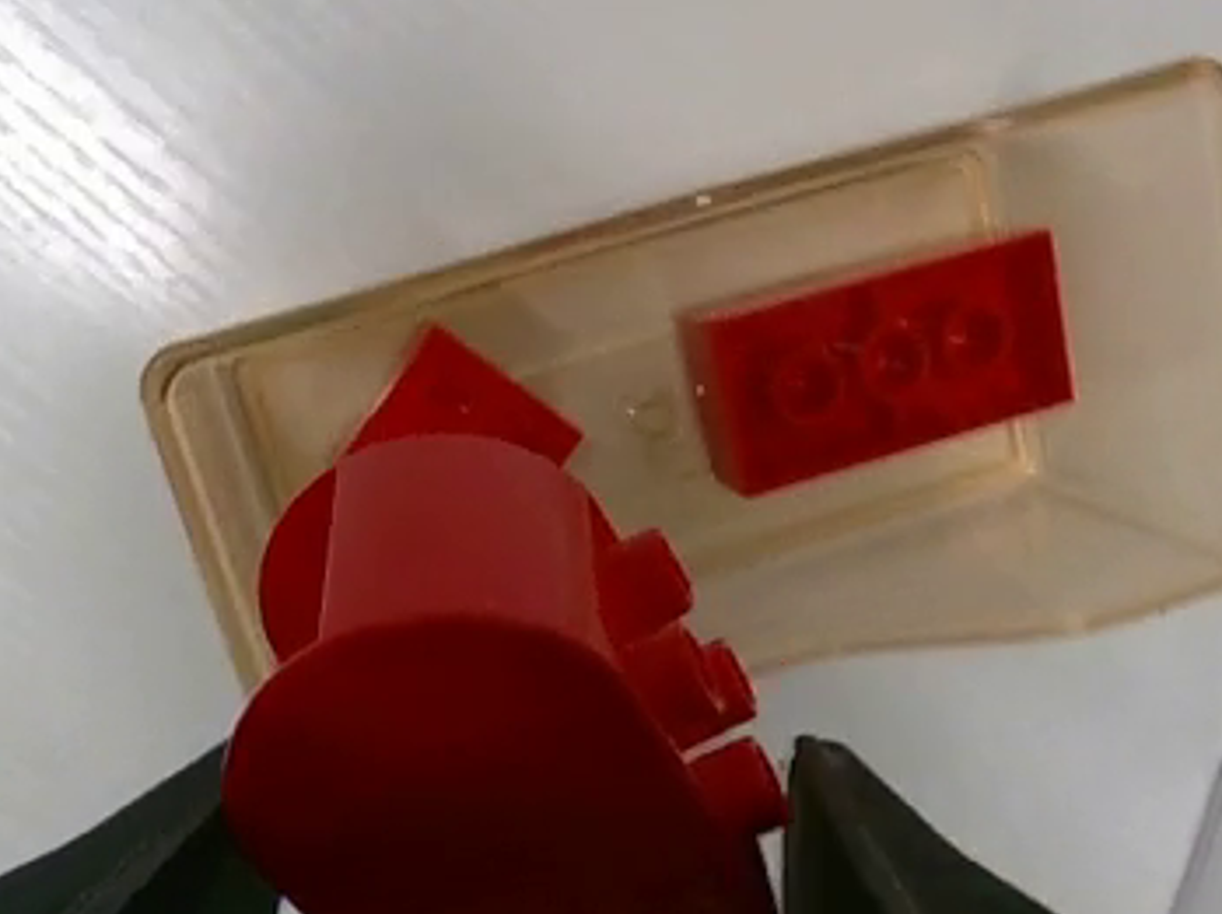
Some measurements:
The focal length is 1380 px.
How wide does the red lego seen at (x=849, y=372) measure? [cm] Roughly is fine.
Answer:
3 cm
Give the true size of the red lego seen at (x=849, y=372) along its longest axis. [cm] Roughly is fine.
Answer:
7 cm
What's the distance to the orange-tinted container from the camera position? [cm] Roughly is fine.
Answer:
28 cm
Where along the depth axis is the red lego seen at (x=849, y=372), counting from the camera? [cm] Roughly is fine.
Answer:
24 cm
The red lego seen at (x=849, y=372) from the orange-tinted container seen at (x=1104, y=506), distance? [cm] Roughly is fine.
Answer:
7 cm
